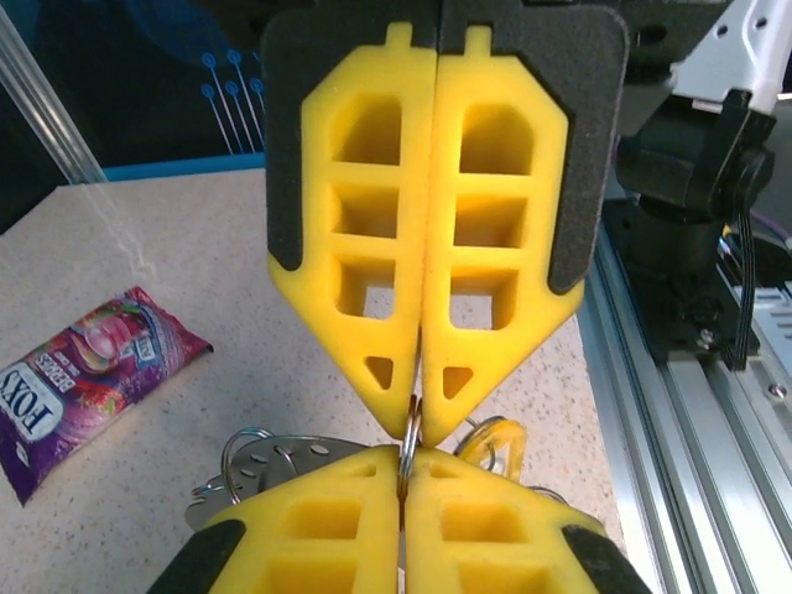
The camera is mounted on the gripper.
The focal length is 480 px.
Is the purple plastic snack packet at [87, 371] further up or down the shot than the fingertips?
Up.
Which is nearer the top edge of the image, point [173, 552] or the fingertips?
The fingertips.
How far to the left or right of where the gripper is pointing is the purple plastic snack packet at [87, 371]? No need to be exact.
Left by 0.25 m.
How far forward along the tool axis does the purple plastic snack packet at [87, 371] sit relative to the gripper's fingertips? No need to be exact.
About 0.24 m.
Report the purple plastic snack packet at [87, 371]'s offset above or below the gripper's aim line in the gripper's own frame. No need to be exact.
Down by 0.15 m.
